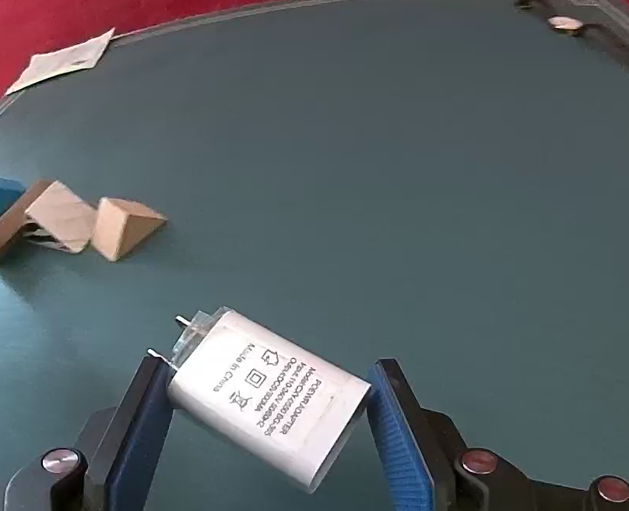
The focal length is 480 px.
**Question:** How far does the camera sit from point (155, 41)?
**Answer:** About 19.5 in from the camera.

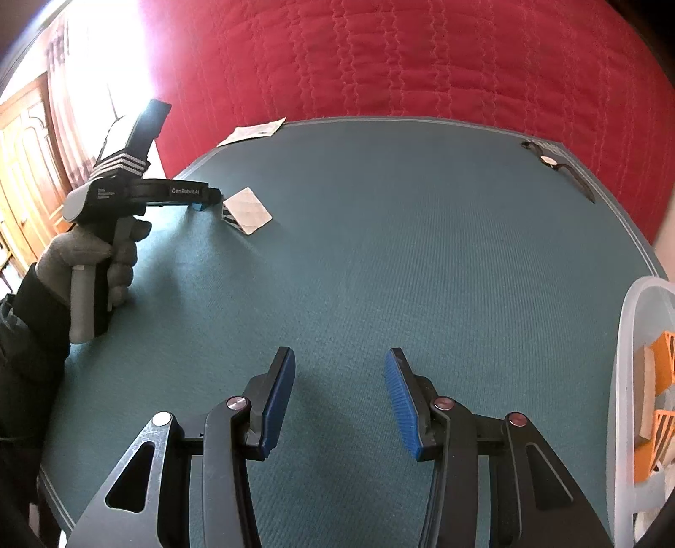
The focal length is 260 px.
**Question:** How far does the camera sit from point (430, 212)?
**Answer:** About 8.2 in from the camera.

